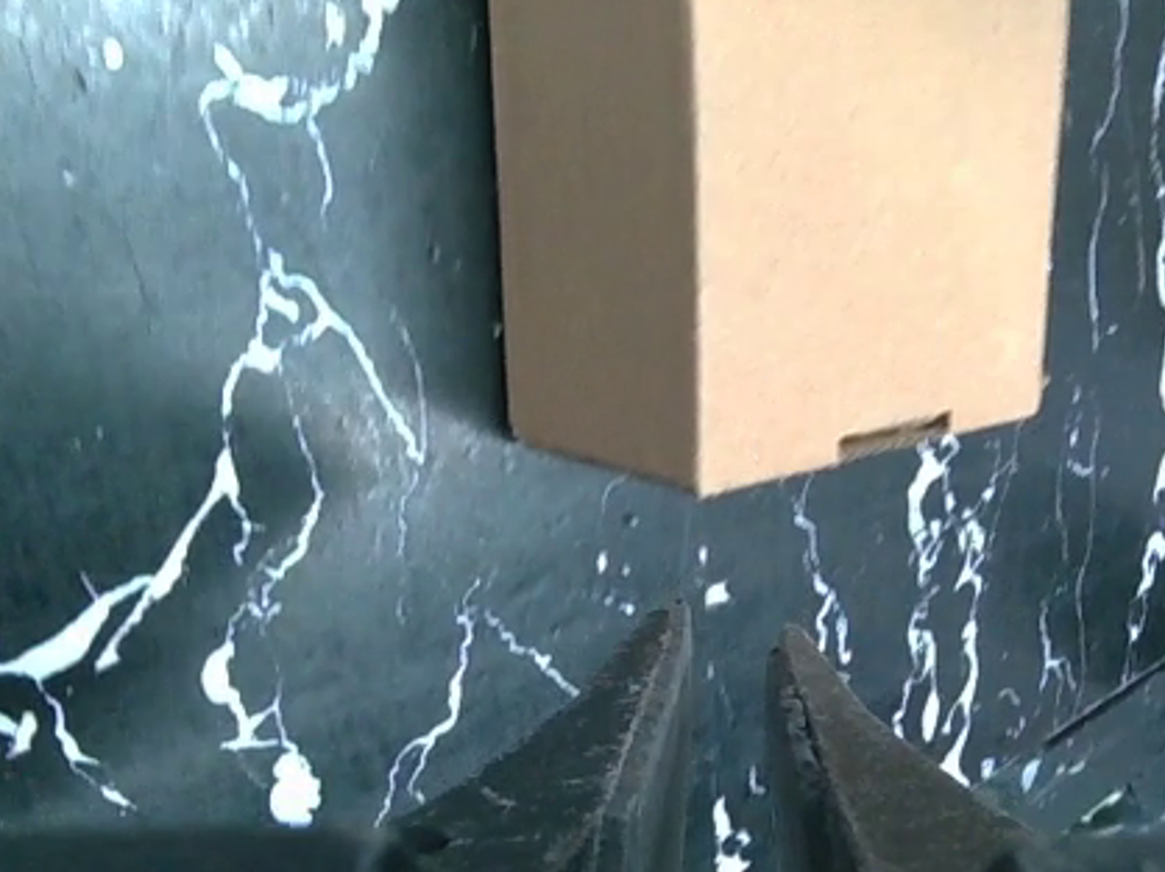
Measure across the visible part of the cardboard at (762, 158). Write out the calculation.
True span ≈ 10.2 cm
Edge pixels: (500, 158), (1054, 158)
Span in pixels = 1054 − 500 = 554 px
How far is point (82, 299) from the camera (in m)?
0.149
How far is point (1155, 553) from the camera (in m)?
0.391
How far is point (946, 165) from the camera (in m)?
0.186
